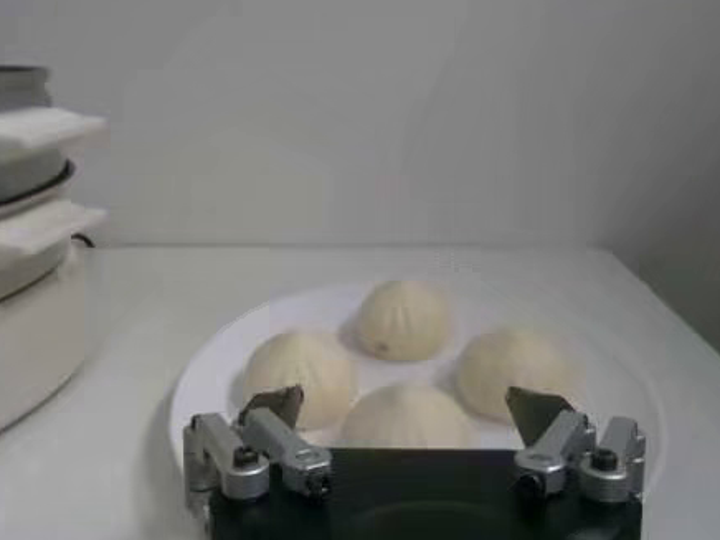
distance camera the white plate near (213, 385)
Answer in centimeters. Digits only. Answer: 38
depth of point (507, 487)
Answer in centimeters. Digits only. Answer: 15
91 cm: is point (322, 169) farther than that from the camera? True or false? Answer: false
